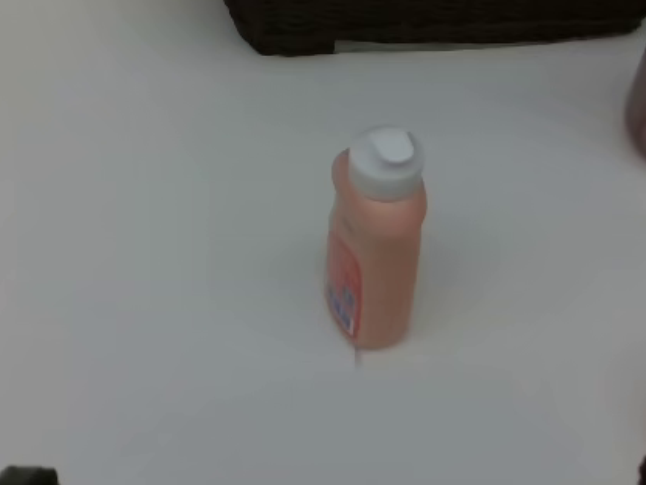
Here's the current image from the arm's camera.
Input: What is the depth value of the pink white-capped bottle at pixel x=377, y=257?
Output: 366 mm
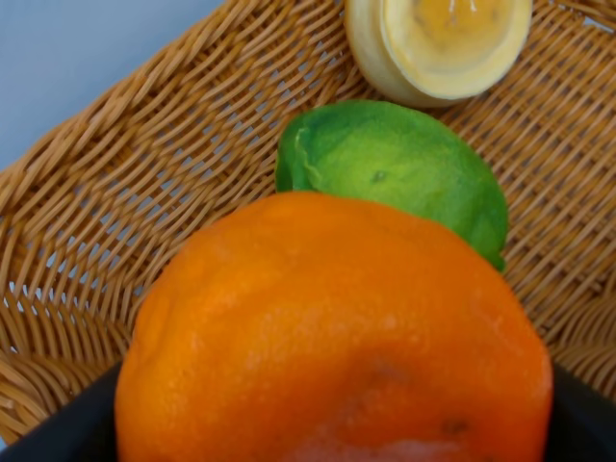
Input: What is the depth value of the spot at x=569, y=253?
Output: 227 mm
